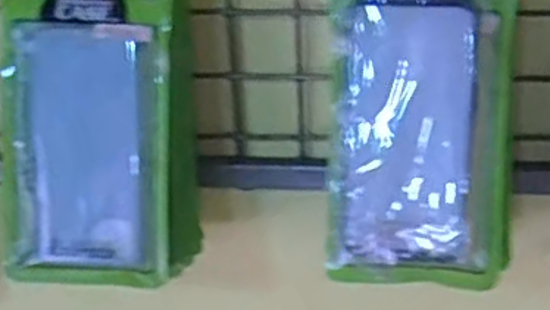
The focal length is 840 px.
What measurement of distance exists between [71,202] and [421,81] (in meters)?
0.248

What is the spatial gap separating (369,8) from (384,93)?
2.09 inches

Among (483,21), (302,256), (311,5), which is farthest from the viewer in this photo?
(302,256)

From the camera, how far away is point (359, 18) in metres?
0.517

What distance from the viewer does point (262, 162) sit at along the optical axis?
2.185ft

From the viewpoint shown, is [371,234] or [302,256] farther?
[302,256]

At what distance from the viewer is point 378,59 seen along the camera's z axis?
20.28 inches

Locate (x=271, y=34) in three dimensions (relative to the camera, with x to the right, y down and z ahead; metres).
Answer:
(-0.002, -0.089, 0.629)

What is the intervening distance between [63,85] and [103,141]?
4.4cm

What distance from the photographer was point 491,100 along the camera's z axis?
50.2cm

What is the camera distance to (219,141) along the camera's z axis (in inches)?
26.43

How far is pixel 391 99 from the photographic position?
51.3 centimetres

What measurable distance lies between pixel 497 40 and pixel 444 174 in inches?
3.44

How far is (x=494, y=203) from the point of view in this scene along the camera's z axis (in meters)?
0.515

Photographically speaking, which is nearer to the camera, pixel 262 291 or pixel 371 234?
pixel 371 234

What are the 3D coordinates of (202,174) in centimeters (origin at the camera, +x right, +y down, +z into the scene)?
(-5.5, 1.5, 65.8)

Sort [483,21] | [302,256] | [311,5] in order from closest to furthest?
1. [483,21]
2. [311,5]
3. [302,256]

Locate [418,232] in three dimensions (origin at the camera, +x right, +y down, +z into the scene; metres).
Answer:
(0.088, 0.048, 0.510)

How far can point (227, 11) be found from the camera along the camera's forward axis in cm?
62.2

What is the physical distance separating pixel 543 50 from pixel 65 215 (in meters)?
0.358

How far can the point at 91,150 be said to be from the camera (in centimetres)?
57.6

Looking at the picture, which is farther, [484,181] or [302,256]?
[302,256]

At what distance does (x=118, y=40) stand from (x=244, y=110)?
12.9 centimetres
